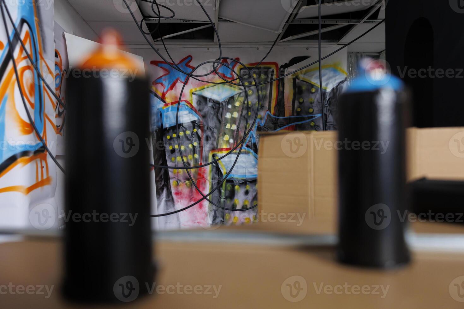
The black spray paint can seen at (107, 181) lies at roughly 24 centimetres from the camera.
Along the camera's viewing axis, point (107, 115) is 24 centimetres out.
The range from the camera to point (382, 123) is 27 centimetres.
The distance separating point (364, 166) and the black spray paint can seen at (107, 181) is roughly 20 centimetres.
